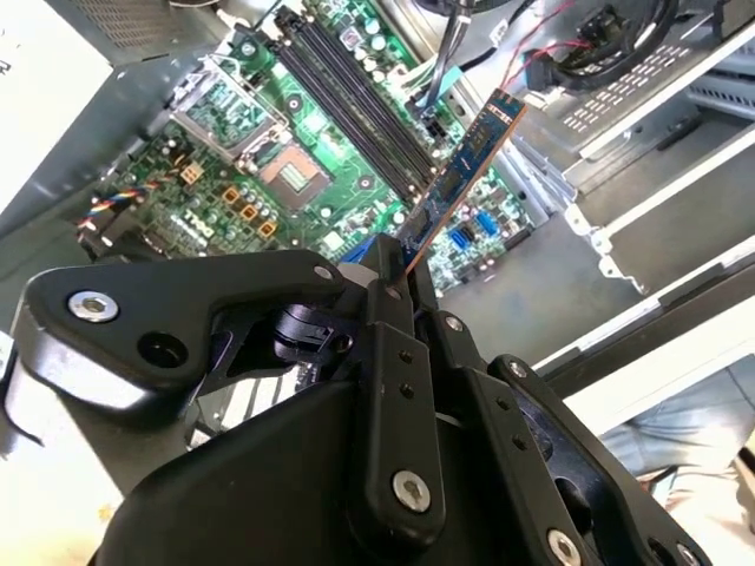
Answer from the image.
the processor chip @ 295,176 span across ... 40mm
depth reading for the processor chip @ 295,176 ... 351mm
